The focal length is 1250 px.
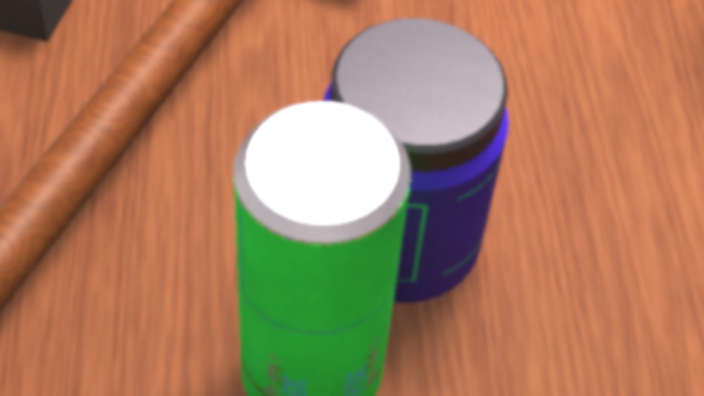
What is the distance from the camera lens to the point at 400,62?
1.460ft

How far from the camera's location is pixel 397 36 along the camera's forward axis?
0.452 m

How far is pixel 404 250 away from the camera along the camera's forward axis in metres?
0.469

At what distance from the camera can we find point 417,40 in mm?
452

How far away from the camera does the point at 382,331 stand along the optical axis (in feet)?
1.427

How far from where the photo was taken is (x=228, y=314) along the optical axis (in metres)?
0.501

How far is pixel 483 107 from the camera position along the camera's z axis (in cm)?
43.5

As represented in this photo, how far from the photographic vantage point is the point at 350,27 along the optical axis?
59.3 cm
